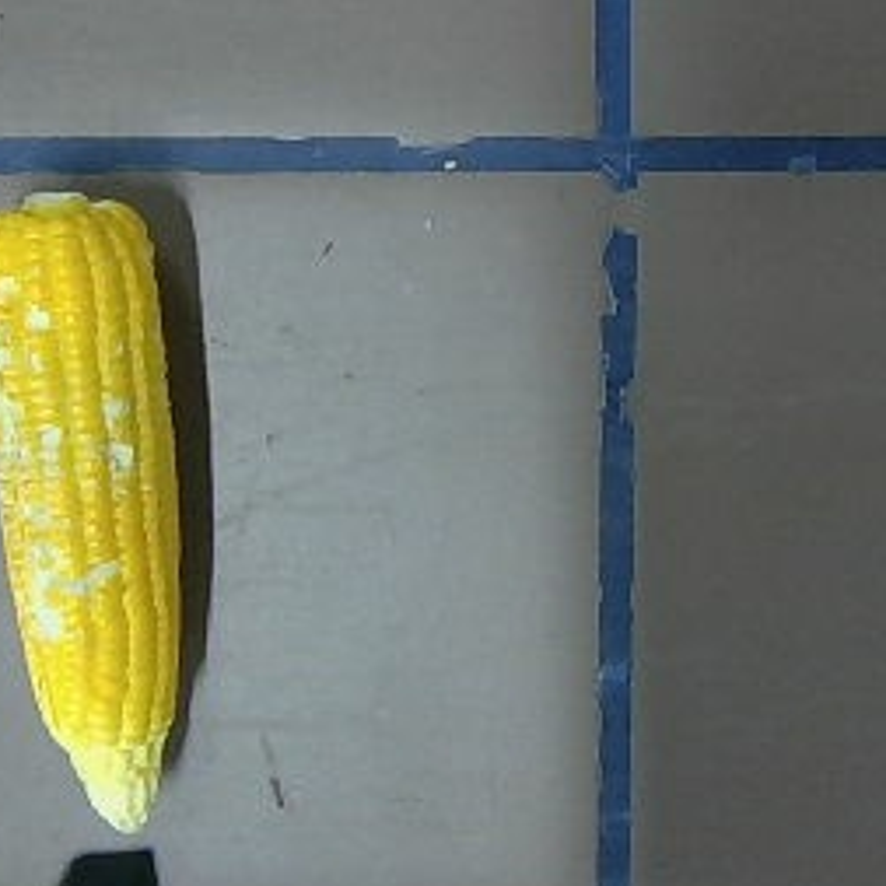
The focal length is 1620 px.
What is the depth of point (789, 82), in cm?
46.5
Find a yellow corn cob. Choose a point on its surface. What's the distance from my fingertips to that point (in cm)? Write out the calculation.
Where the fingertips would meet: pixel (643, 883), depth ≈ 16.0 cm
Yellow corn cob: pixel (61, 267), depth ≈ 44.3 cm
Ahead = object depth - fingertip depth = 44.3 - 16.0 = 28.3 cm
Right of the fingertips ≈ -13.7 cm
Down from the fingertips ≈ -6.6 cm
Total distance = sqrt(ahead^2 + right^2 + down^2) = sqrt(28.3^2 + (-13.7)^2 + (-6.6)^2) = 32.1 cm
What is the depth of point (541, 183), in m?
0.47
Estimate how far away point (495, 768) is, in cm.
50.1
